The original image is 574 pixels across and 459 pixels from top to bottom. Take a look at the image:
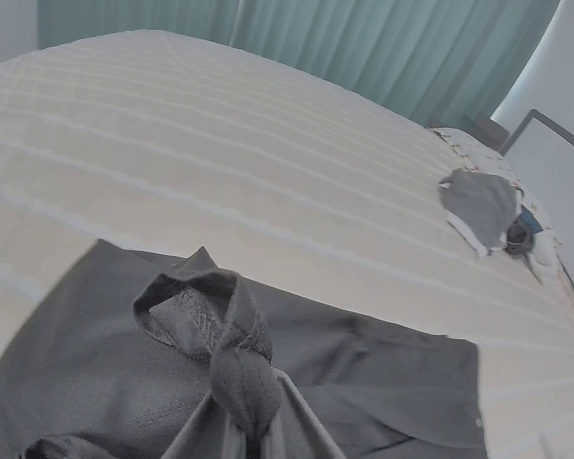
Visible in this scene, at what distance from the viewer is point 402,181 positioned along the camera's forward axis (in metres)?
0.532

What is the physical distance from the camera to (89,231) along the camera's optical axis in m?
0.189

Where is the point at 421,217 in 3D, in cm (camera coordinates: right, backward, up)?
(24.9, -44.9, 2.4)

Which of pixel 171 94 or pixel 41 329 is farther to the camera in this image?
pixel 171 94

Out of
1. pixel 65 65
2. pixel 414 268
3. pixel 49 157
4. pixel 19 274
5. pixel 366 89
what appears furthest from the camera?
pixel 366 89

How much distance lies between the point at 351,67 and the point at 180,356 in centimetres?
166.7

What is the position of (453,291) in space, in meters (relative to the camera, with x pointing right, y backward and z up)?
(0.247, -0.337, -0.087)

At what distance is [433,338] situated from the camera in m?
0.243

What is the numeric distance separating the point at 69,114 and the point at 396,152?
2.420ft

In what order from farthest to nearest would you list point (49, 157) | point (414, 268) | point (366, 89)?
point (366, 89) > point (414, 268) > point (49, 157)

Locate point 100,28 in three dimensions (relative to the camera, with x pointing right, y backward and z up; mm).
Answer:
(-1225, -1190, 1431)

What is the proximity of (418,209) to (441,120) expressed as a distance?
148.8cm

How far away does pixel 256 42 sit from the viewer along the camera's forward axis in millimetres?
1306

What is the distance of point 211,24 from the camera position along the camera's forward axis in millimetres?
1231

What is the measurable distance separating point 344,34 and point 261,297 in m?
1.591

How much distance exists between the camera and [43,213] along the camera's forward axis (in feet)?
0.584

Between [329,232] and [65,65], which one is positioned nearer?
[329,232]

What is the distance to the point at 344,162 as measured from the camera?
47.9 centimetres

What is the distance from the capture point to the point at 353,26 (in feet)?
3.941

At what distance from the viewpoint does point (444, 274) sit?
14.02 inches

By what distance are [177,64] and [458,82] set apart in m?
1.624

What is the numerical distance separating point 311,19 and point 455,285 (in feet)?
4.976

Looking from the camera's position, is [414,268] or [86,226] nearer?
[86,226]
